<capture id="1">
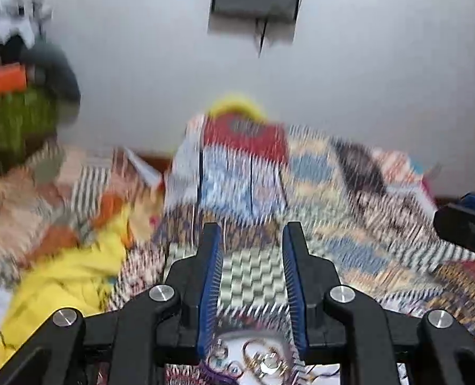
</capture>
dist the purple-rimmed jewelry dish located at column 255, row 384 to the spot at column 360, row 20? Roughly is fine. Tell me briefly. Estimated: 158 cm.
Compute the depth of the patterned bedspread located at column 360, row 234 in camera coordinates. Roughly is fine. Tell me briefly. Depth: 63 cm.
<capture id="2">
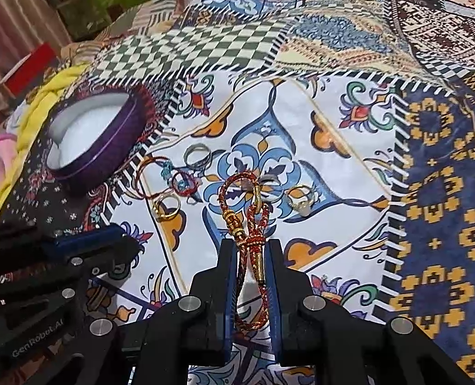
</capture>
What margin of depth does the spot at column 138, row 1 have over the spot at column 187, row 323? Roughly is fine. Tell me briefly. Just about 127 cm.
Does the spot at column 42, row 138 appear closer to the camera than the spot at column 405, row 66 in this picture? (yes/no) No
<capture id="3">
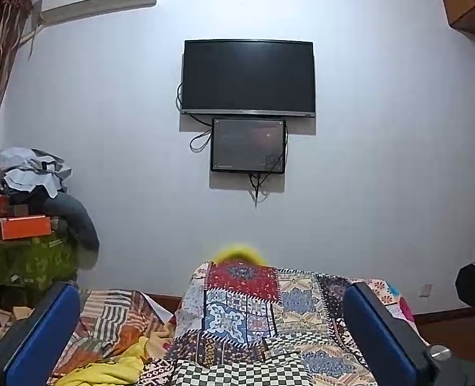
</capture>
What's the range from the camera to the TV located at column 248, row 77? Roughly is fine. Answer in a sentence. It's roughly 164 cm from the lens.
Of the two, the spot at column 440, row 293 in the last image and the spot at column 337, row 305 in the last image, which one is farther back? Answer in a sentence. I think the spot at column 440, row 293 in the last image.
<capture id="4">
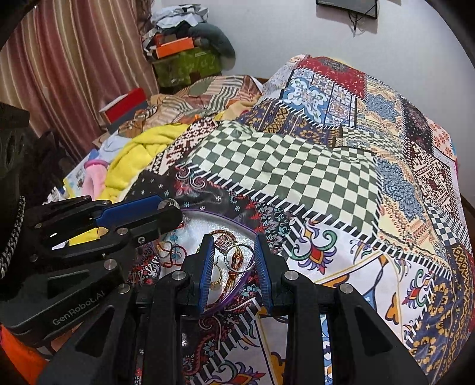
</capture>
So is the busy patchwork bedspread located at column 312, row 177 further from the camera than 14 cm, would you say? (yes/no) Yes
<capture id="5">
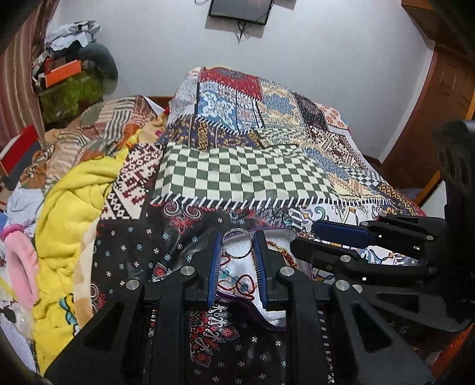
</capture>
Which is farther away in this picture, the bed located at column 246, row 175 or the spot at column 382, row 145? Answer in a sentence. The spot at column 382, row 145 lies farther out.
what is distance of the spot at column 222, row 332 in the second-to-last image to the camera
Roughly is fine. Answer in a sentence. The spot at column 222, row 332 in the second-to-last image sits about 13 cm away.
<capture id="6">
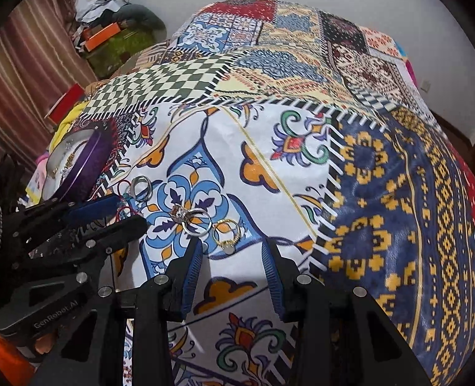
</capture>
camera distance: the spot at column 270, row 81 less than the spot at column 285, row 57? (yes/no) Yes
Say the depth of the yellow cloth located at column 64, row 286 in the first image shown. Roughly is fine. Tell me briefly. About 44 cm.
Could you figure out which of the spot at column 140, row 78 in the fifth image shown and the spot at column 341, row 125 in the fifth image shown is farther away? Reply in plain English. The spot at column 140, row 78 in the fifth image shown, by depth.
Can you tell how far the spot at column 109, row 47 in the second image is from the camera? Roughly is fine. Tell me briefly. Around 40 cm.
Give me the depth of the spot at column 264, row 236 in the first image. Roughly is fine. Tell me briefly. Around 63 cm.
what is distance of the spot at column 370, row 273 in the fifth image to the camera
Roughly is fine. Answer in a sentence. I'd estimate 7 cm.
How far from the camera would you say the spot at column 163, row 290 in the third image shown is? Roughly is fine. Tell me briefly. Close to 182 cm.
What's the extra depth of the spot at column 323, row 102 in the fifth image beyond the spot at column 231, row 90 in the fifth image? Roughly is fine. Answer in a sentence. The spot at column 323, row 102 in the fifth image is farther by 82 cm.
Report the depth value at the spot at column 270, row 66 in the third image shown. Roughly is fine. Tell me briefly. Roughly 163 cm.
